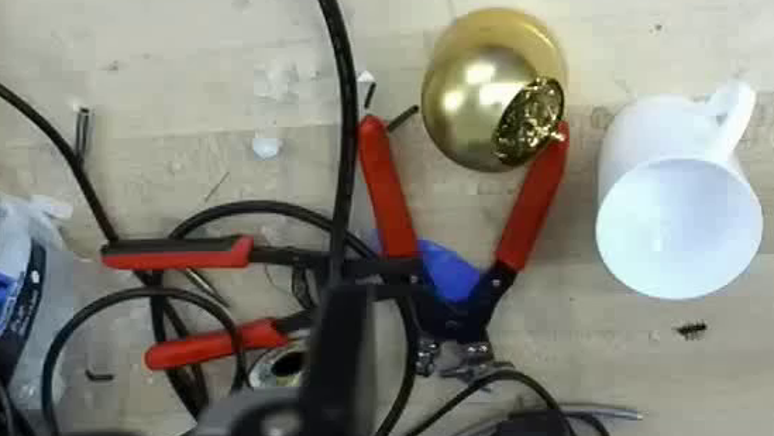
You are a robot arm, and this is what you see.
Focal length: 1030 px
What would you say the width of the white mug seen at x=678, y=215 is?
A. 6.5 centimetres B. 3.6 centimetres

A

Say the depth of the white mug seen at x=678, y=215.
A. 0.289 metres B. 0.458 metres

B

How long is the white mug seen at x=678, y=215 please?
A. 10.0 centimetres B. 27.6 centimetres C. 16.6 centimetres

A

